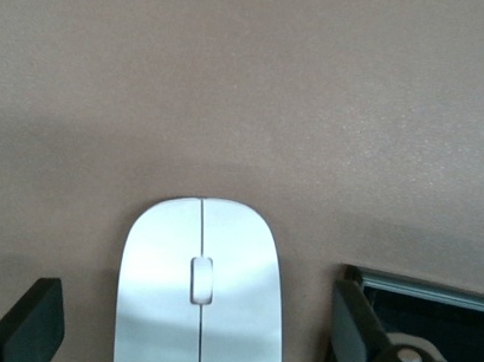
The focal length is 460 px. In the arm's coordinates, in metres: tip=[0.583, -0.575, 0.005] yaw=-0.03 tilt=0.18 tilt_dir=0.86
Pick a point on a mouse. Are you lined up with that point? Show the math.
Mouse: pixel (197, 323)
Spot straight below the gripper: (197, 307)
Error right in the image ≈ -0.001 m
Error up in the image ≈ 0.001 m
Image right, in the arm's axes = (cos(yaw), sin(yaw)) = (cos(-0.03), sin(-0.03)) = (1.000, -0.030)
Image up, in the arm's axes = (-sin(yaw), cos(yaw)) = (0.030, 1.000)
Move = error right · image right + error up · image up = -0.001 · (1.000, -0.030) + 0.001 · (0.030, 1.000) = (-0.001, 0.001) m
Target = tip + move = (0.583, -0.575) + (-0.001, 0.001) = (0.582, -0.574) m
Length of the move = √((-0.001)² + 0.001²) = 0.001 m
Lined up (within 0.02 m)? 0.001 < 0.02, so yes
